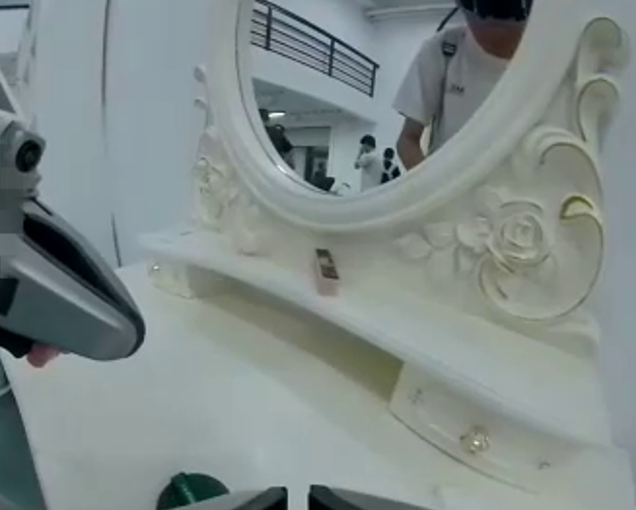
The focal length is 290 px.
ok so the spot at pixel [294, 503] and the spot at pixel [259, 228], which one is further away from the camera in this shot The spot at pixel [259, 228] is farther.
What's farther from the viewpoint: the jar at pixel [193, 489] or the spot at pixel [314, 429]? The spot at pixel [314, 429], by depth.
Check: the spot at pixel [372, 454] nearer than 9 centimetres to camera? No
